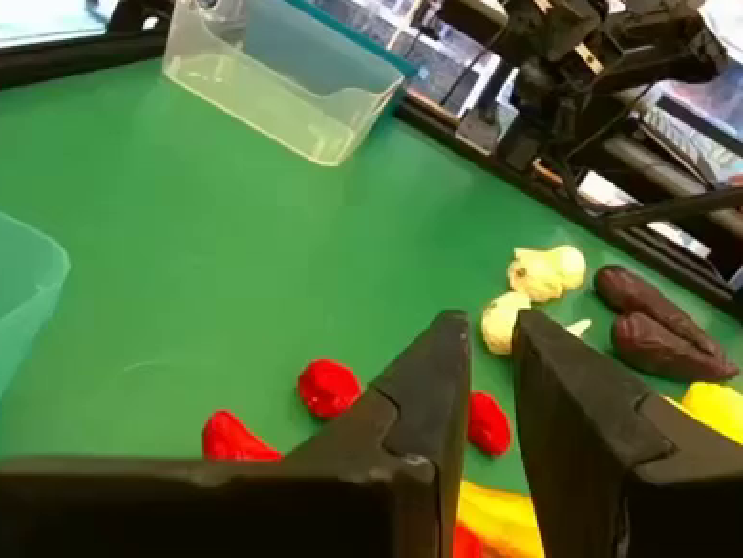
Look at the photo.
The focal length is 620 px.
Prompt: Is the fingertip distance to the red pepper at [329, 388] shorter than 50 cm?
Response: yes

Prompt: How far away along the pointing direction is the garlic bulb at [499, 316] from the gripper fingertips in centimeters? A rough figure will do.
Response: 29 cm

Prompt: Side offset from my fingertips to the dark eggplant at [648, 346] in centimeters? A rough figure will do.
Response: right 17 cm

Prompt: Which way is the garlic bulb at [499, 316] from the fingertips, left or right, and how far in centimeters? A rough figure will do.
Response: right 3 cm

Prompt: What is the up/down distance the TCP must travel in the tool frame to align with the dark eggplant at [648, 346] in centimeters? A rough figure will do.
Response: down 22 cm

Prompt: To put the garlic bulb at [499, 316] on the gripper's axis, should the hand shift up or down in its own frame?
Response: down

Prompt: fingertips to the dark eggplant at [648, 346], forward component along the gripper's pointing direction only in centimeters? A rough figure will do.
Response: 35 cm

